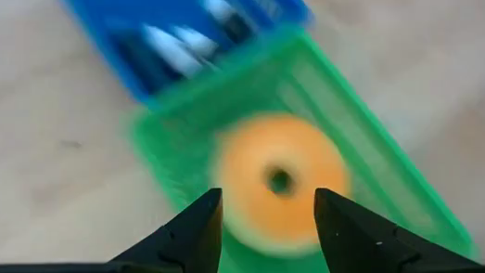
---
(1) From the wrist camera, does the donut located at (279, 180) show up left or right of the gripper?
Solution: right
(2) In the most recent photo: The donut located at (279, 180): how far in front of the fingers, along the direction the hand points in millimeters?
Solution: 55mm
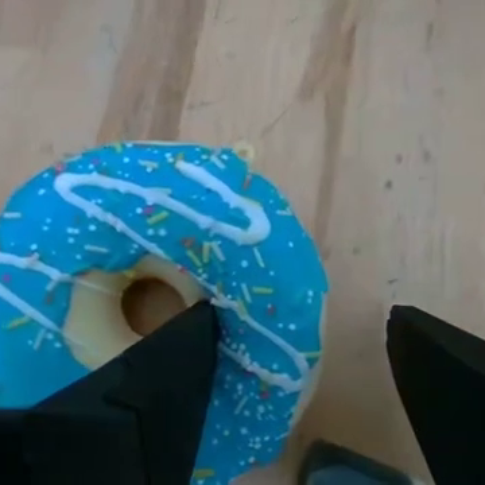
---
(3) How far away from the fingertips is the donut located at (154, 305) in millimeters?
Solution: 38mm
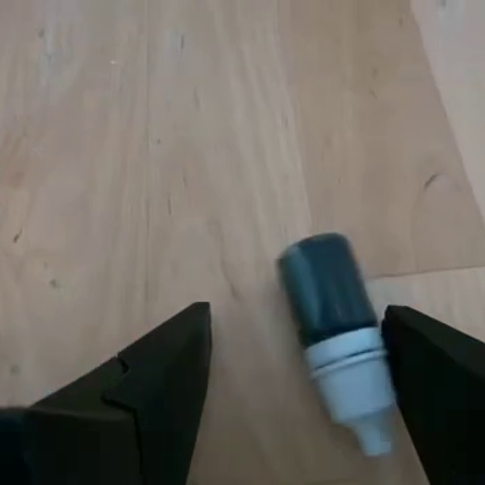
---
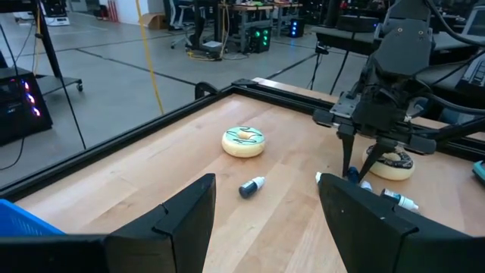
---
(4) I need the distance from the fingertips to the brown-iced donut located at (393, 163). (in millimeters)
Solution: 385mm
